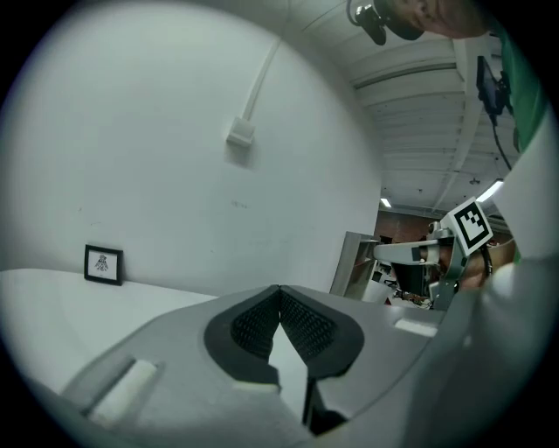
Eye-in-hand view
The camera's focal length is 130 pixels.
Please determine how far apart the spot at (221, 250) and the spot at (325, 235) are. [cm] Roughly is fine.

About 69 cm.

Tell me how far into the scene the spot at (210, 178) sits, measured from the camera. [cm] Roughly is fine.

About 42 cm.

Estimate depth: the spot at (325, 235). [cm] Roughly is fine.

About 90 cm.

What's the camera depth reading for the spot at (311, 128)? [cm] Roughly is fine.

About 66 cm.

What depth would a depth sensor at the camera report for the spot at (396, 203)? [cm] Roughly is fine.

About 472 cm.

